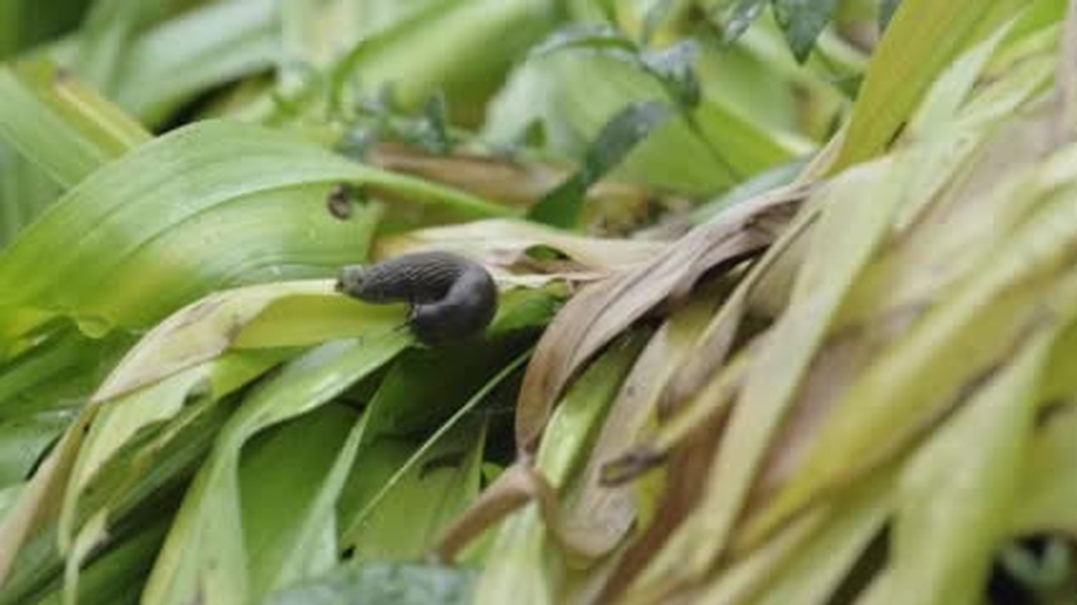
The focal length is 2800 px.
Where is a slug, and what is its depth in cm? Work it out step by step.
Pixel: (430, 293)
Edges: (341, 273), (494, 308)
Size in pixels = √((494 - 341)² + (308 - 273)²) = 157 px
Actual size ≈ 4.0 cm
Distance from the camera = focal length × actual size / size in pixels = 2800 × 4.0 / 157 = 71.3 cm
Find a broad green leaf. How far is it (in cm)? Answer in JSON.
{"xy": [179, 235], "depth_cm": 75.8}
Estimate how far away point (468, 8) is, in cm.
111.2
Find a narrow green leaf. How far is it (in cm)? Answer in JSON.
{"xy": [57, 120], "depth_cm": 86.5}
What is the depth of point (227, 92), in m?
1.13
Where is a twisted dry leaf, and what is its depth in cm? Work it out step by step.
Pixel: (643, 298)
Edges: (516, 405), (809, 186)
Size in pixels = √((809 - 516)² + (405 - 186)²) = 366 px
Actual size ≈ 8.9 cm
Distance from the camera = focal length × actual size / size in pixels = 2800 × 8.9 / 366 = 68.1 cm
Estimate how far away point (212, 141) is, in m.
0.78
